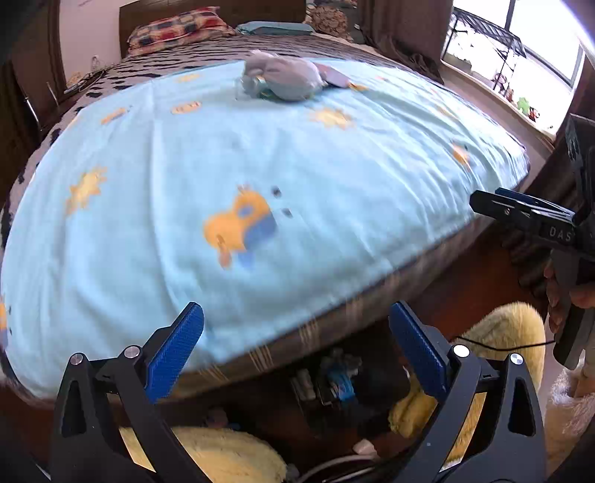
[request] Give me the depth of the bed located at (231, 175).
[reply] 0.165 m.
[request] How far into the scene is pixel (165, 256), counting from the camera?
[reply] 0.121 m.
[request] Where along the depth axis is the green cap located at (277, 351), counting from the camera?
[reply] Green cap not found.
